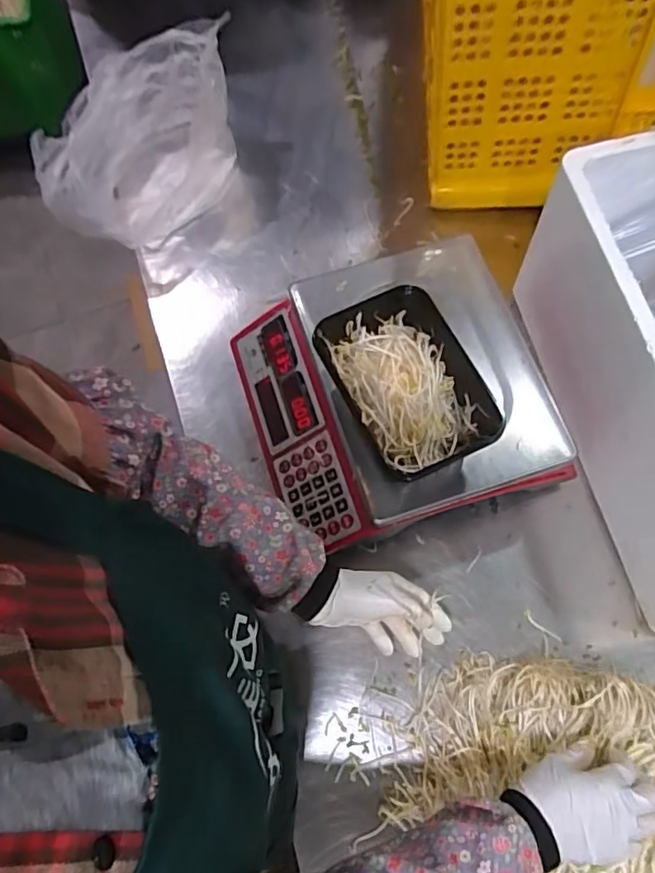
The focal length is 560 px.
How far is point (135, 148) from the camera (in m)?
0.685
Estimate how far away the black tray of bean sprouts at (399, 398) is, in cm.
54.9
